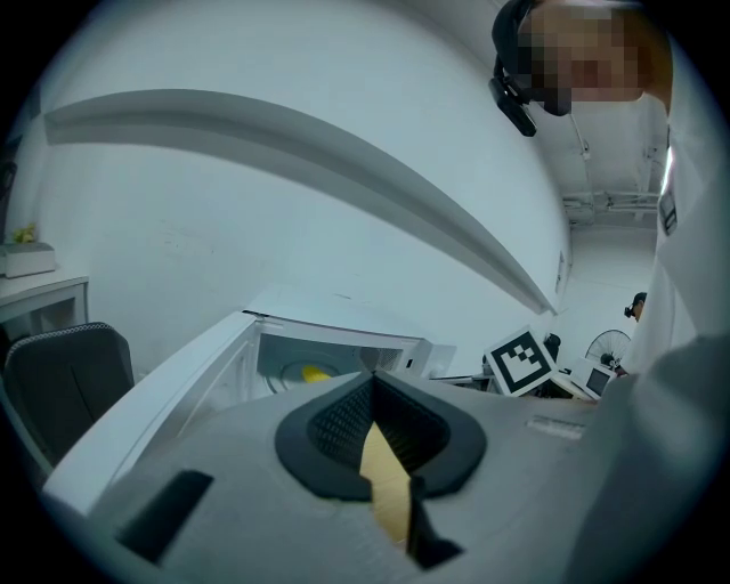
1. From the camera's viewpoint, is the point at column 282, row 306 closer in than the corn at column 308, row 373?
Yes
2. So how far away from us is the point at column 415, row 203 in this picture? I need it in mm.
741
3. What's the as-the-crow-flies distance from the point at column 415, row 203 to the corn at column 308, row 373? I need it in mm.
797
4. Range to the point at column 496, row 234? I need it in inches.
31.0
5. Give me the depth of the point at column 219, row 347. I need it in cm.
12.4
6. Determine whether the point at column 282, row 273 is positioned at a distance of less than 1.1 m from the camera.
Yes
